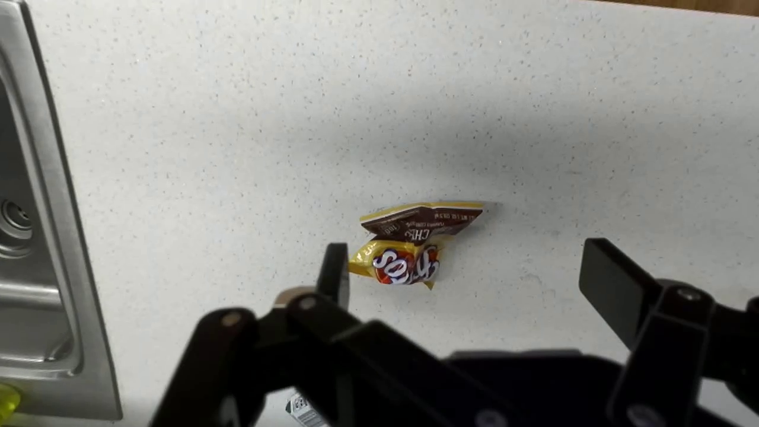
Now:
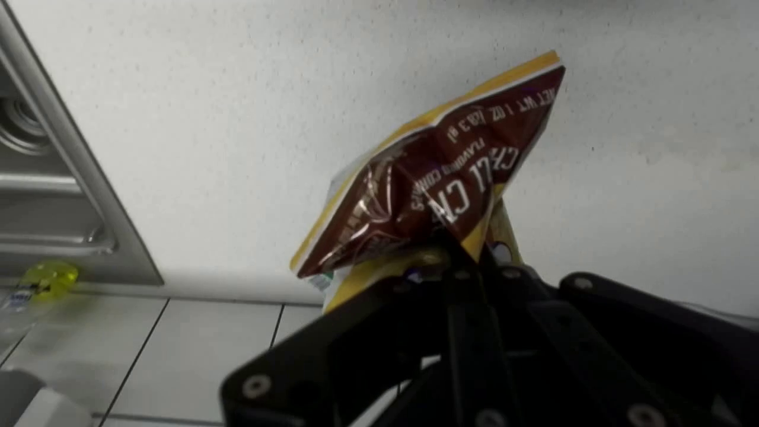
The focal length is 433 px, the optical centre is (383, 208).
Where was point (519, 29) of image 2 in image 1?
[536, 170]
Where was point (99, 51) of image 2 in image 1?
[133, 160]
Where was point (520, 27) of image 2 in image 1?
[537, 169]
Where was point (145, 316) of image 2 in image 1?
out of view
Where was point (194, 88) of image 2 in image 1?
[220, 200]
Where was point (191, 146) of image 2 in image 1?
[200, 258]
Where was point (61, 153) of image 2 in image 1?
[53, 259]
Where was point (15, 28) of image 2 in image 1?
[52, 131]
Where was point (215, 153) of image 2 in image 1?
[224, 267]
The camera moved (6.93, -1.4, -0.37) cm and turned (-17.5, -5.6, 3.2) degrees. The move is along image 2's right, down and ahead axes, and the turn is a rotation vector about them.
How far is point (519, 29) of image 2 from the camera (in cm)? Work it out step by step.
Same point in image 1: (536, 170)
Lens distortion: small
Corrected for the turn = (536, 170) rotated by (17.5, 5.6, -3.2) degrees = (594, 12)
Disparity in x = 594 - 519 = 75 px
Pixels from centre = 594 - 383 = 211 px
Depth = (focal length * move right - pixels from centre * move ahead) / disparity = (433 * 6.93 - 211 * (-0.37)) / 75 = (3000.69 - (-78.07)) / 75 = 3078.76 / 75 = 41.1 cm
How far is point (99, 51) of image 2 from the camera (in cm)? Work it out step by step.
Same point in image 1: (133, 160)
Lens distortion: small
Corrected for the turn = (133, 160) rotated by (17.5, 5.6, -3.2) degrees = (164, 37)
Disparity in x = 164 - 99 = 65 px
Pixels from centre = 164 - 383 = -219 px
Depth = (focal length * move right - pixels from centre * move ahead) / disparity = (433 * 6.93 - (-219) * (-0.37)) / 65 = (3000.69 - 81.03) / 65 = 2919.66 / 65 = 44.9 cm
